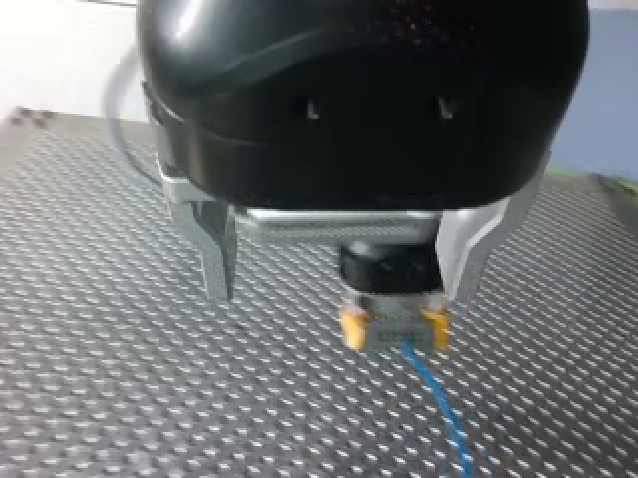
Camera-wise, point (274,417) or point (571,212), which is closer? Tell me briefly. It looks like point (274,417) is nearer.
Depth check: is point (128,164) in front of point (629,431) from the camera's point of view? no
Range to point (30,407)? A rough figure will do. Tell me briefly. About 16 inches.
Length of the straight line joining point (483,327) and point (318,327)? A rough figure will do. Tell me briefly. Somewhere around 6 inches.
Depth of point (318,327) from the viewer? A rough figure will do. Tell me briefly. Somewhere near 21 inches.
